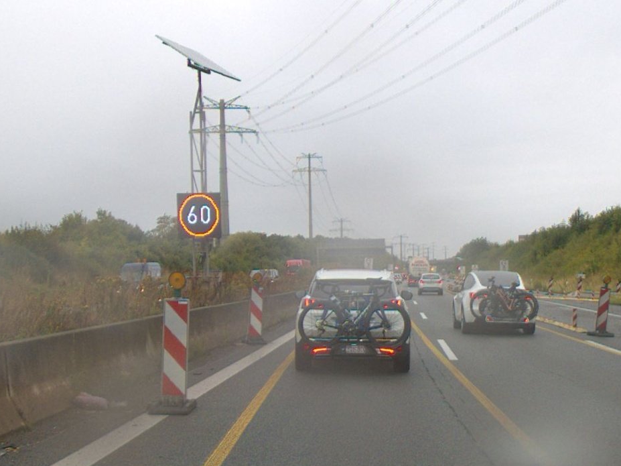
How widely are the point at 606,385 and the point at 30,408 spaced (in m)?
8.02

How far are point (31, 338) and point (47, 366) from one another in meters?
0.38

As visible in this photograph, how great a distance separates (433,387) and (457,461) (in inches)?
228

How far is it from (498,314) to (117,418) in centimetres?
1633

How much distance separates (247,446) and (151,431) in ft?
4.54

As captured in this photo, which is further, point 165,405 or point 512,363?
point 512,363

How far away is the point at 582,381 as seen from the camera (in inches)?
606

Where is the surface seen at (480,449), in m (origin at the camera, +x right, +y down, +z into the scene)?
(1.52, 1.84, 9.53)

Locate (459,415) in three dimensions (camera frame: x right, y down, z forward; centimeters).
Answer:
(164, 191, 1179)

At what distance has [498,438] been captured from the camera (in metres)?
10.1

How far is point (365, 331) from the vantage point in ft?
51.9

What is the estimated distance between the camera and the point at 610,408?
12251mm

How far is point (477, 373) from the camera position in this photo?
54.6ft

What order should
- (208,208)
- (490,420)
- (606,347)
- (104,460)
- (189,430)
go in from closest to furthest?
(104,460) → (189,430) → (490,420) → (606,347) → (208,208)

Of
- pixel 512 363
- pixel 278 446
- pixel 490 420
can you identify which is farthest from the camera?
pixel 512 363

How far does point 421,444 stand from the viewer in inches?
385

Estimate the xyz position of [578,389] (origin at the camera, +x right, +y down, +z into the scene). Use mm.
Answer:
(3628, 2015, 14422)

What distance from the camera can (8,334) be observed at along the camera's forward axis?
38.1 feet

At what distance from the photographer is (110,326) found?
14225 mm

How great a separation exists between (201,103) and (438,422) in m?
18.5

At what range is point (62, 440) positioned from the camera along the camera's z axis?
988 cm

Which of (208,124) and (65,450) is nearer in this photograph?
(65,450)
